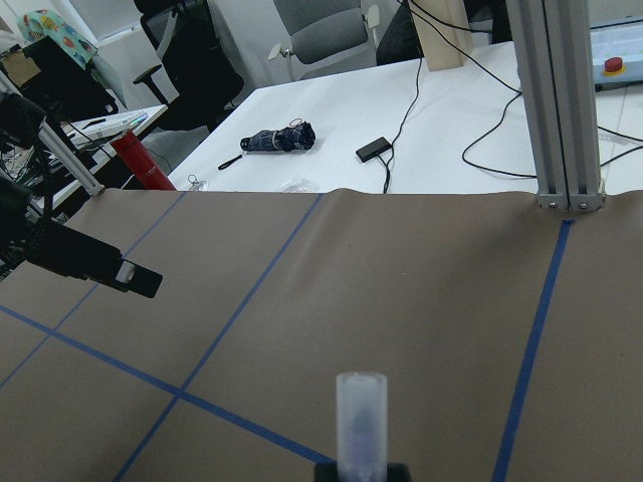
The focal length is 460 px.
Judging by depth only, is the surface at (271, 431) nearer to the viewer than the surface at (35, 219)? Write 1 for yes and 0 for no. 0
Work out how far the surface at (70, 247) is from the camera's viewpoint. Give it in cm. Roughly is fine. 41 cm
Which is closer: the surface at (352, 434), the surface at (318, 151)? The surface at (352, 434)
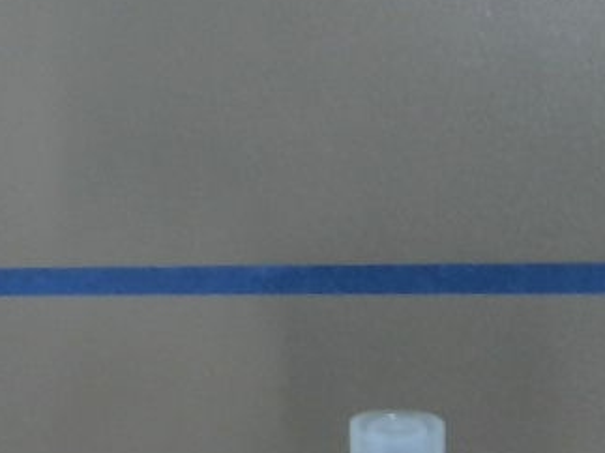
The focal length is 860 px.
Work out how far the surface at (199, 249) is from the camera's viewpoint. Give it in cm. Roughly is fine. 32 cm
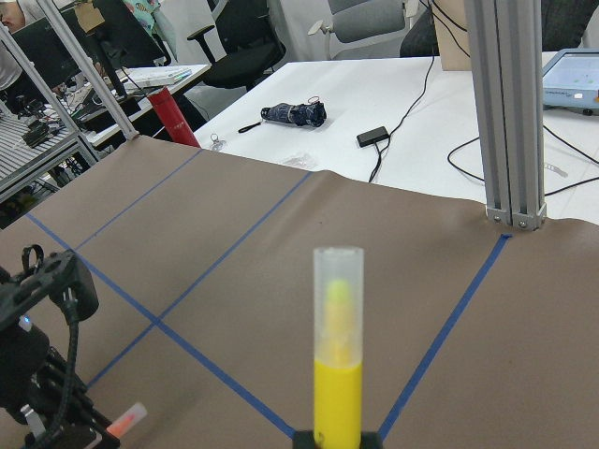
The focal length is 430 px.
Work out how far the surface at (231, 23) is from the camera's viewpoint. Give it in cm. Roughly is fine. 311 cm
